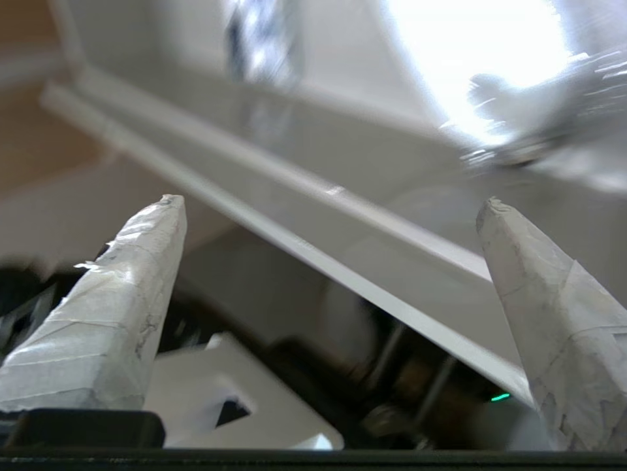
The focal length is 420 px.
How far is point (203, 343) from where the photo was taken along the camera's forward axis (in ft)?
1.60

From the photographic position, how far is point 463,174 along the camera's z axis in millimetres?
385

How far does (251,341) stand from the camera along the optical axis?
0.49 meters

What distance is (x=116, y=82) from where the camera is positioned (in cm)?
66.6

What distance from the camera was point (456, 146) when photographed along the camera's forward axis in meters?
0.43

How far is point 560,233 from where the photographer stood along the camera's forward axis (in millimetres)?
316

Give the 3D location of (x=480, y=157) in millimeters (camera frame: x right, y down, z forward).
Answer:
(158, -74, 406)

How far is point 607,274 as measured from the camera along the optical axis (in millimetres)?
279

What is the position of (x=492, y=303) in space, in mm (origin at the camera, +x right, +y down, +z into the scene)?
(110, 42, 264)

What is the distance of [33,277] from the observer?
497 mm

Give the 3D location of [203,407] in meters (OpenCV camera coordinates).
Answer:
(-0.106, 0.164, 0.397)

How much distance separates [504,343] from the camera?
0.803 ft
